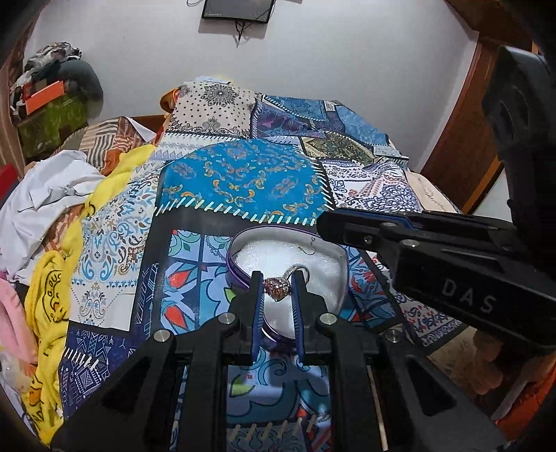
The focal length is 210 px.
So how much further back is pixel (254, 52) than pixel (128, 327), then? 0.90 metres.
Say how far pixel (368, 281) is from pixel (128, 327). 0.21 metres.
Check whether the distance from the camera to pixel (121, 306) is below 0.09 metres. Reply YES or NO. NO.
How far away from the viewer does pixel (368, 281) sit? 0.18 metres.
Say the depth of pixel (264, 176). 0.28 metres.
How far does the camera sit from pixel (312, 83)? 1.26 metres.
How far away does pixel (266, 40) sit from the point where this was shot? 0.98 metres.
